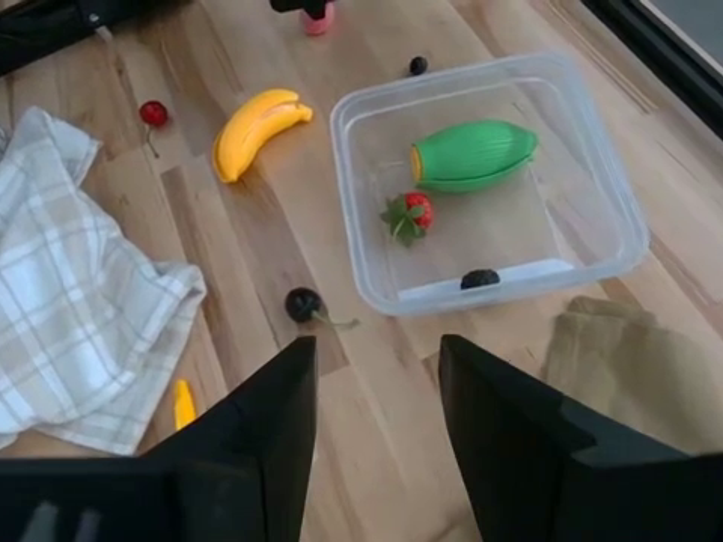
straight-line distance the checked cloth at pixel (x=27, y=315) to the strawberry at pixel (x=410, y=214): 27.6 cm
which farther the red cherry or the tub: the red cherry
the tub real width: 17.4 cm
